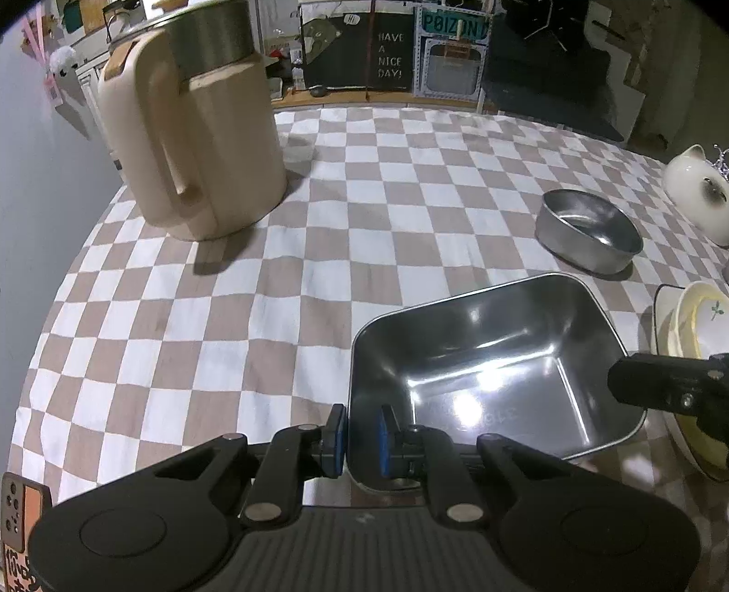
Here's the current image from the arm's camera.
The range from the camera to the tall beige jug at 195,135 is 22 centimeters.
Taking depth into account, the checked cloth at 283,282 and the tall beige jug at 195,135 are 14 centimeters apart.
Point 301,358 lies at a distance from point 100,207 of about 103 centimeters.
distance from point 286,493 to point 137,97 is roughly 22 centimeters
